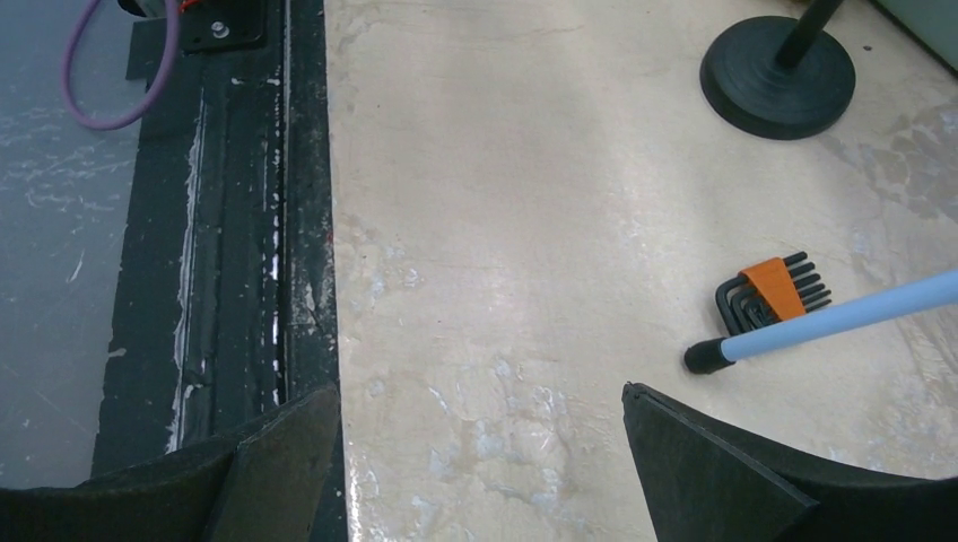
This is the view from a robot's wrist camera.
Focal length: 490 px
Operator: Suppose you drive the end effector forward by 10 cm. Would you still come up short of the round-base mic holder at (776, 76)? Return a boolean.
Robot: True
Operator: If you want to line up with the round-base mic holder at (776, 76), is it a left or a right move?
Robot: Right
